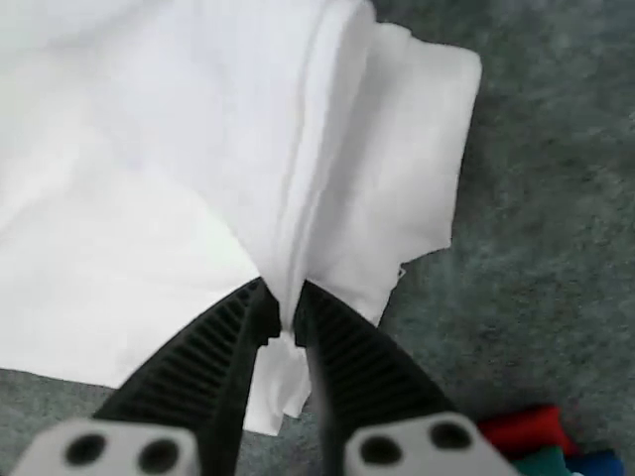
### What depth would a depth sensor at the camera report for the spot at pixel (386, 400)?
Approximately 8.7 centimetres.

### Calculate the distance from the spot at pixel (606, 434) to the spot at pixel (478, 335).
Approximately 9.3 centimetres.

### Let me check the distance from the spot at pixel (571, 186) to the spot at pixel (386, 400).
Approximately 10.2 centimetres.

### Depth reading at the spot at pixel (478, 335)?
Approximately 18.3 centimetres.

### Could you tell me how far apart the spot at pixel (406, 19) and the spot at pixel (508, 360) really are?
Approximately 14.2 centimetres.

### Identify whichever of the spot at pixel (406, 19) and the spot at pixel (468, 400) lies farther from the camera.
The spot at pixel (468, 400).

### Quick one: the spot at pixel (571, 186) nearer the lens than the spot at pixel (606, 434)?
Yep.

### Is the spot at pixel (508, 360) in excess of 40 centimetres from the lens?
Nope.

